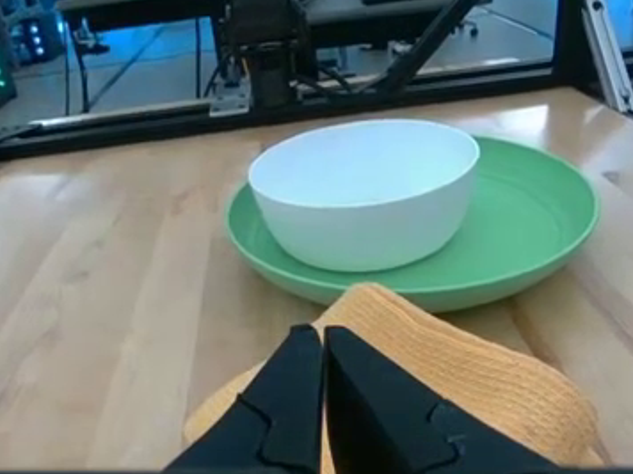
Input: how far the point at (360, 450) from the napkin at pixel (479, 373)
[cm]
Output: About 15.7 cm
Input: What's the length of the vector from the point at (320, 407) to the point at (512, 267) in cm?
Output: About 32.2 cm
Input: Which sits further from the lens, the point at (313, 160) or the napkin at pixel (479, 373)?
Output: The point at (313, 160)
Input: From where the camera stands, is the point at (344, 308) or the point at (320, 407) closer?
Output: The point at (320, 407)
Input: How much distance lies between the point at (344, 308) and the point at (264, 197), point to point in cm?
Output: About 11.4 cm
